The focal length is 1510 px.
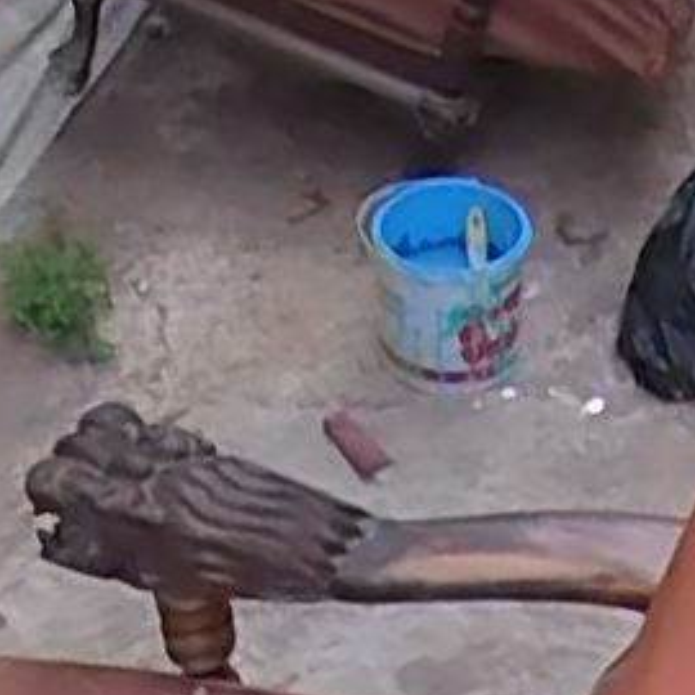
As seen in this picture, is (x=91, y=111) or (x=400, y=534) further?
(x=91, y=111)

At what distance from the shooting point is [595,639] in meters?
1.588

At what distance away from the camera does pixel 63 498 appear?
0.991 meters

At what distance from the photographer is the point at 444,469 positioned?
5.898 ft

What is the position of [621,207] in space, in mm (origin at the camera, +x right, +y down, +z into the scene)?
(394, -201, 2147)

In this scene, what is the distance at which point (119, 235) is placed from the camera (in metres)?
2.103

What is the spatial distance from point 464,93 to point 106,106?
2.074ft

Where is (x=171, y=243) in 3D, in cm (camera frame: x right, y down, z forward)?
(-24.5, -14.6, 211.9)

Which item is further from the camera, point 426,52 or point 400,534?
point 426,52

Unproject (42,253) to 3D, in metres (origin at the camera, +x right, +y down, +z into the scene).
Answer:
(-0.401, -0.125, 2.017)

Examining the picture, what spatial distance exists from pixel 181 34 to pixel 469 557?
5.673 feet

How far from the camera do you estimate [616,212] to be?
2.141 metres

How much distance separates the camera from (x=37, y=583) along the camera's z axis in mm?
1670

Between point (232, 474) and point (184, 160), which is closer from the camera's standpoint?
point (232, 474)

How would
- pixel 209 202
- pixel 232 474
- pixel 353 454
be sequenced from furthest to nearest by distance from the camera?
pixel 209 202
pixel 353 454
pixel 232 474

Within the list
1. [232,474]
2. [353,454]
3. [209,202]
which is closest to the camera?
[232,474]

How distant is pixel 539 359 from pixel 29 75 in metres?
0.899

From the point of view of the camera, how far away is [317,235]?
2.175 meters

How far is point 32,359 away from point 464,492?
57.3cm

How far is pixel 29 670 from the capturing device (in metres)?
1.052

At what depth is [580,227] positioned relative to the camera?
6.919 feet

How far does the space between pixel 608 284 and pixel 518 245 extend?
29.6cm

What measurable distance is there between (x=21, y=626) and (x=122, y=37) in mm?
1113
